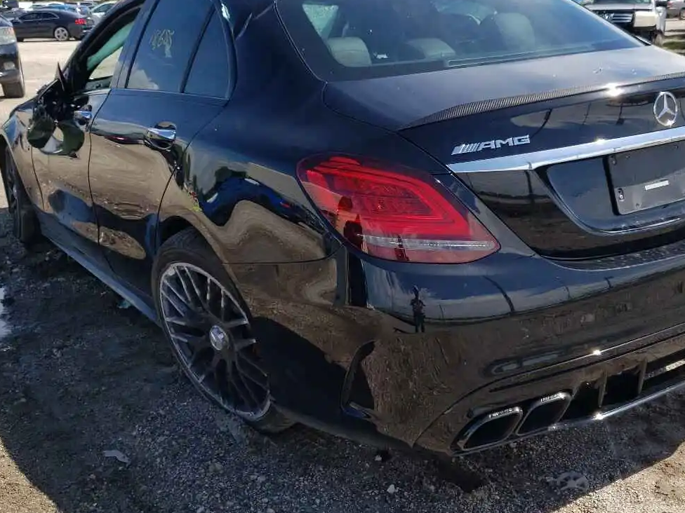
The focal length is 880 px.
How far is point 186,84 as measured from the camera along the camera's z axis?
3376 mm

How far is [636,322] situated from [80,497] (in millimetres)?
1870

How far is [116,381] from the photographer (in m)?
3.83

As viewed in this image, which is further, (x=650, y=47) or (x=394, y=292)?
(x=650, y=47)

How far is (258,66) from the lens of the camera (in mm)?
2965

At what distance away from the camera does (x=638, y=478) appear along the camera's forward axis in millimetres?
2880

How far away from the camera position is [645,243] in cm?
250

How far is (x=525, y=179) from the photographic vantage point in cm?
232

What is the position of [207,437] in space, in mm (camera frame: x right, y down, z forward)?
(-491, 661, 3322)

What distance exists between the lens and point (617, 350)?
2.44 m

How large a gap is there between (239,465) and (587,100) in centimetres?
171

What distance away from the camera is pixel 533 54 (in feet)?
9.98

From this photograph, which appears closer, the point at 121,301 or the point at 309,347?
the point at 309,347

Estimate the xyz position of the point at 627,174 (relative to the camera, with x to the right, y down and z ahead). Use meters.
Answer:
(0.81, -0.23, 2.45)

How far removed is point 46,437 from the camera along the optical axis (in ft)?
11.2

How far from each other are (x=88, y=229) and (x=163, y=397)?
1.03m

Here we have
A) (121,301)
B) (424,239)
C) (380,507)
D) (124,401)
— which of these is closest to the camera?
(424,239)

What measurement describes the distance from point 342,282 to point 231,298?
731mm

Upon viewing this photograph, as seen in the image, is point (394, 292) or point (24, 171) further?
point (24, 171)

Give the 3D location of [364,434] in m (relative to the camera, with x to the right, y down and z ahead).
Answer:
(0.06, 0.51, 2.56)

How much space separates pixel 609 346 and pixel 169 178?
169 cm

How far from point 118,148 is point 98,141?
0.26 metres

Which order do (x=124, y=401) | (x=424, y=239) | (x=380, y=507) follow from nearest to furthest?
(x=424, y=239)
(x=380, y=507)
(x=124, y=401)
